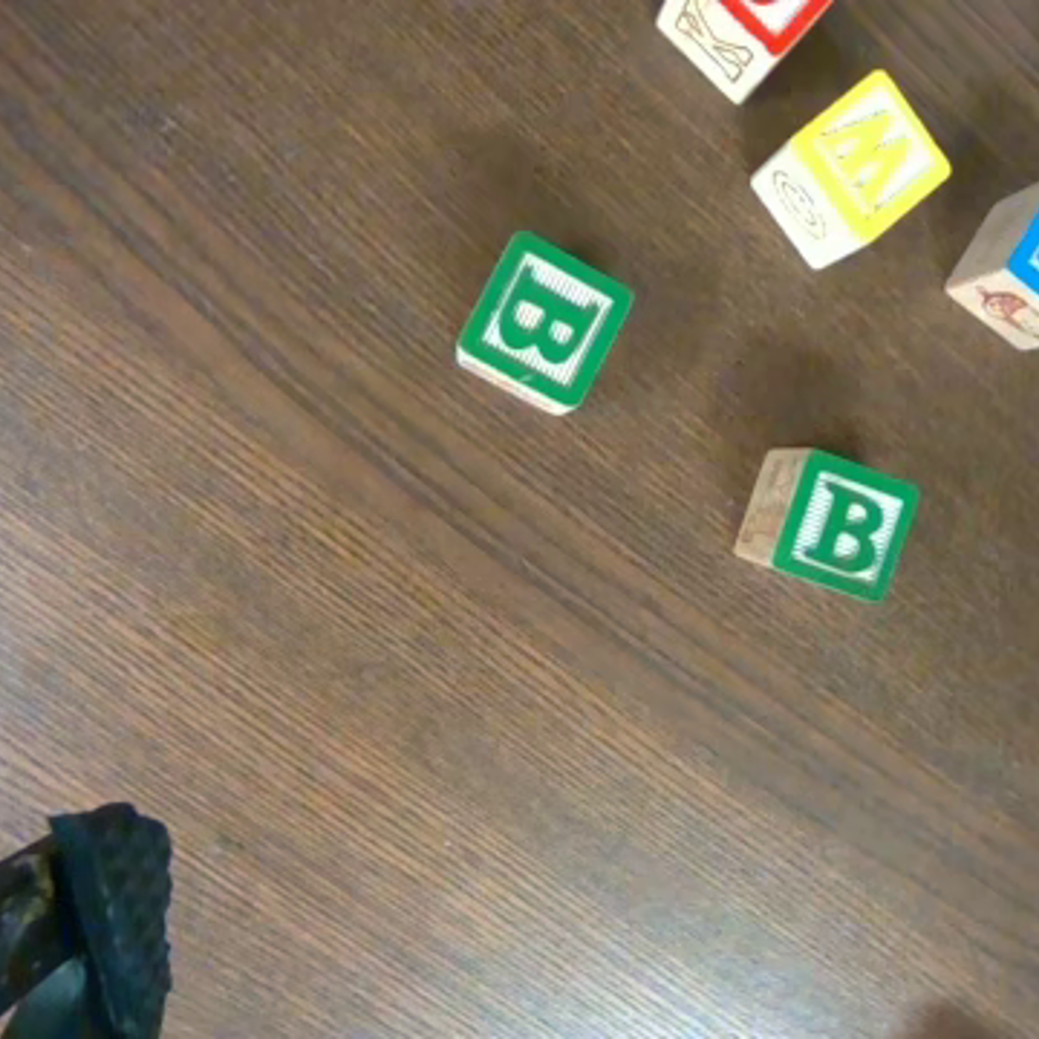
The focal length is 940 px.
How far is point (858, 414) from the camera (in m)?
0.252
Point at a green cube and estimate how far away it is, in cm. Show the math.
Location: (549, 316)
Opposite edges: (510, 392), (578, 262)
Span in the image = √((578 − 510)² + (392 − 262)²) = 147 px
True span ≈ 3.2 cm
Depth = focal length × true span ÷ span in the image = 940 × 3.2 ÷ 147 = 20.5 cm
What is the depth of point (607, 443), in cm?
24.1
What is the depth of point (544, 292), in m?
0.206
